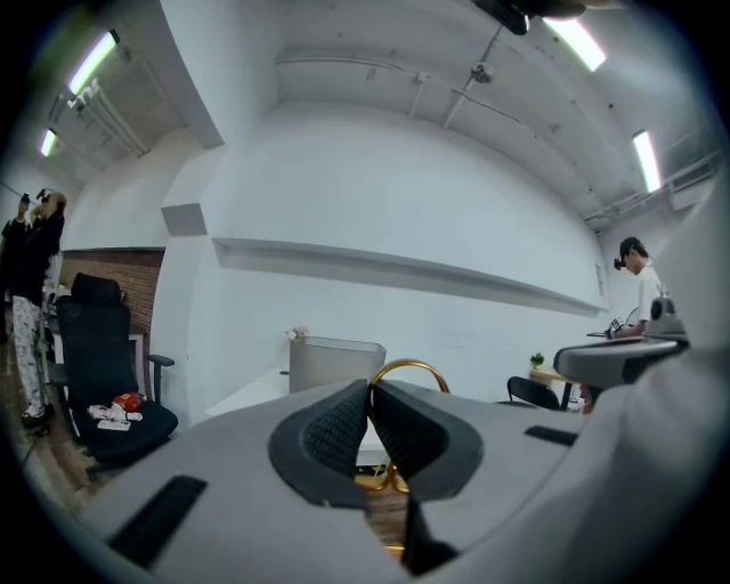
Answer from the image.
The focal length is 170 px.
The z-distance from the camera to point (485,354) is 1.141 meters.
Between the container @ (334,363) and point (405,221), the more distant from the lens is point (405,221).
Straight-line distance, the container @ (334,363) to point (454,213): 1.205 meters.
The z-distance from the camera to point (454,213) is 1.083 meters.
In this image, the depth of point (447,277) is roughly 1.160 meters.
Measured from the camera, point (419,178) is 1.091 meters away.
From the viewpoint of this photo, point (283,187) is 0.935 meters away.
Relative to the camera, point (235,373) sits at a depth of 0.879 meters.
